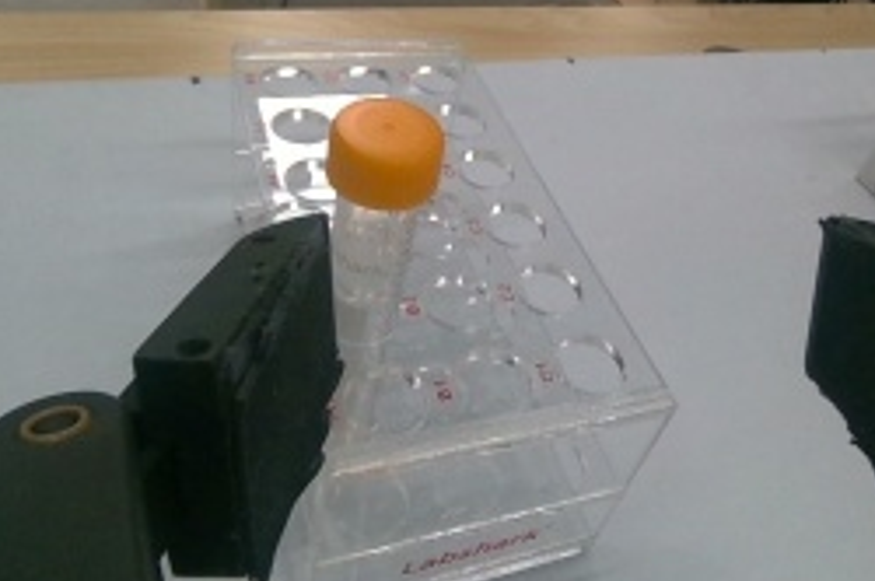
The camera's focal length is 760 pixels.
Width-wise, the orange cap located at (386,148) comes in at 2.0 centimetres.
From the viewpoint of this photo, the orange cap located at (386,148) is 13.3 centimetres away.
